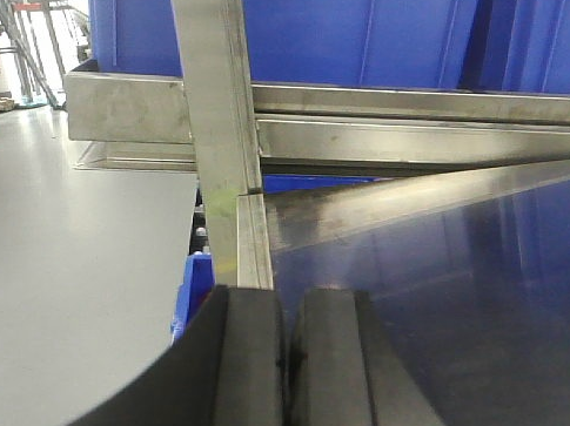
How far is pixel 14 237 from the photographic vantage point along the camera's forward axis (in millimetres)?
2254

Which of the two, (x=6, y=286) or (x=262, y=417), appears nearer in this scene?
(x=262, y=417)

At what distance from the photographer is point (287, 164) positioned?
1.957 feet

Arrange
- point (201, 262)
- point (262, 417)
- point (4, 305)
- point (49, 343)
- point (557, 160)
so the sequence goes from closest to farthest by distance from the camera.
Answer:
1. point (262, 417)
2. point (557, 160)
3. point (201, 262)
4. point (49, 343)
5. point (4, 305)

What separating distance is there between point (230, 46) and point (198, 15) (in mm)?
39

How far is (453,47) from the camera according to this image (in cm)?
69.2

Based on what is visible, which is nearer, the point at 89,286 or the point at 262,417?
the point at 262,417

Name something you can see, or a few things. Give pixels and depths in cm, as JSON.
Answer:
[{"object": "steel post", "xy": [218, 109], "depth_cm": 54.7}]

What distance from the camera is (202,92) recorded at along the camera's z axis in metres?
0.539

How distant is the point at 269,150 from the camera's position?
57.5 centimetres

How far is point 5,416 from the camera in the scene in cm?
134.0

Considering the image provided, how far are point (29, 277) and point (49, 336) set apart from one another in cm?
39.6

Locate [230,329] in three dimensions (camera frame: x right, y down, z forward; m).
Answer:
(-0.009, 0.020, 0.098)

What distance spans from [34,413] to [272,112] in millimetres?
1093

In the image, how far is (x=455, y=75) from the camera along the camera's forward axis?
70.6cm

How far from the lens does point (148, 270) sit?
1.947m

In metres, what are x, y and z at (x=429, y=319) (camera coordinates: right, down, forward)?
(0.089, 0.066, 0.363)

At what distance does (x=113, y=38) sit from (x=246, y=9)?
149 millimetres
